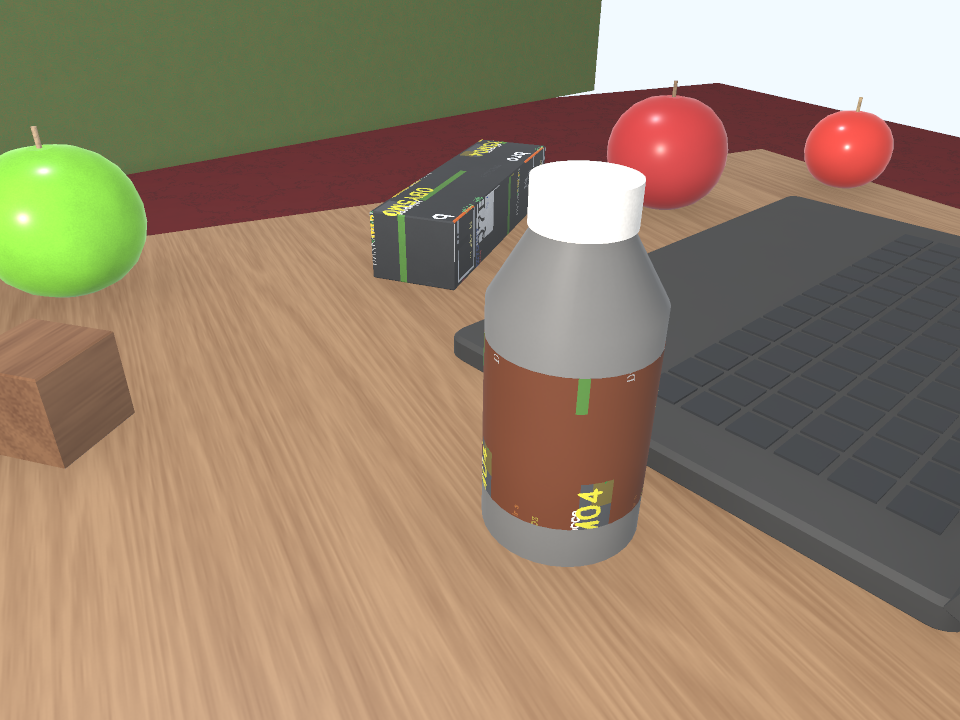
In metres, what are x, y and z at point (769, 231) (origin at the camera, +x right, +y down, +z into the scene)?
(0.177, -0.078, 0.450)

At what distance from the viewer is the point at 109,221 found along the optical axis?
35.8cm

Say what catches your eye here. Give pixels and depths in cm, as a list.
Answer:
- box (453,215): 38.8 cm
- block (59,391): 25.4 cm

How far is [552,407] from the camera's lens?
7.76 inches

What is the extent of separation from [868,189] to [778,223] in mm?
162

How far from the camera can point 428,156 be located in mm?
3875

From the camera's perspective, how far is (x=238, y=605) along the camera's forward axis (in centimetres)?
21.1

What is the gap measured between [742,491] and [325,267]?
27.2cm

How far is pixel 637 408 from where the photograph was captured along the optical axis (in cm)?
20.2

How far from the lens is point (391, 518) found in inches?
9.55

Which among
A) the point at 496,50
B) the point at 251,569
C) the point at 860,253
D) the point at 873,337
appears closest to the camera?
the point at 251,569

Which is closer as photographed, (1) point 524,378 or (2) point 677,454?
(1) point 524,378

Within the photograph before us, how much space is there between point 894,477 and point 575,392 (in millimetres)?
128

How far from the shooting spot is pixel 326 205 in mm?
3157

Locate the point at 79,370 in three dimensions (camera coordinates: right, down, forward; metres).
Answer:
(-0.142, 0.004, 0.262)

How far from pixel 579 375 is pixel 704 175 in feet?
1.114

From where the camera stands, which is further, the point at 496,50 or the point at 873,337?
the point at 496,50

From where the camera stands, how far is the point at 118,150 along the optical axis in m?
3.459
